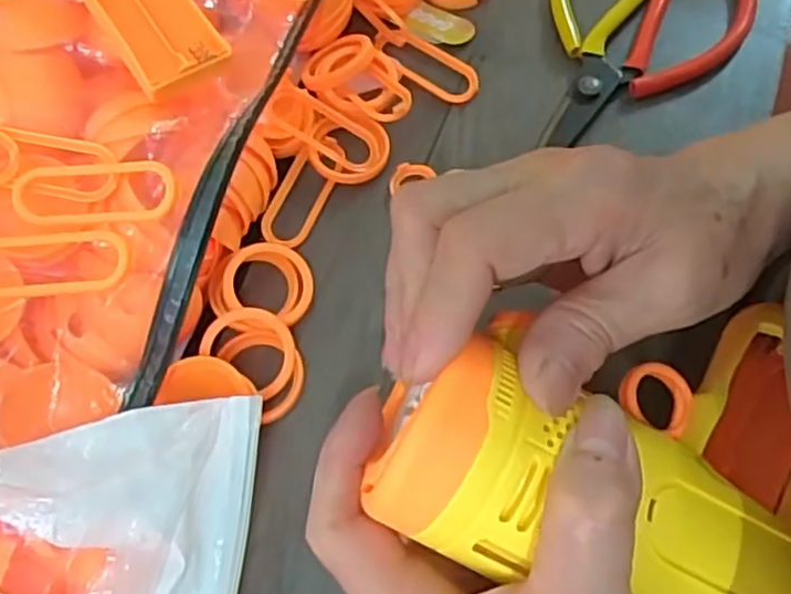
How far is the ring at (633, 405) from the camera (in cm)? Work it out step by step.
Opposite edges: (623, 379), (691, 412)
True size: about 2.4 cm
Size in pixels = sqrt((691 - 623)^2 + (412 - 379)^2) = 76 px
Focal length: about 730 px
Distance from the camera = focal length * true size / size in pixels = 730 * 2.4 / 76 = 23.1 cm
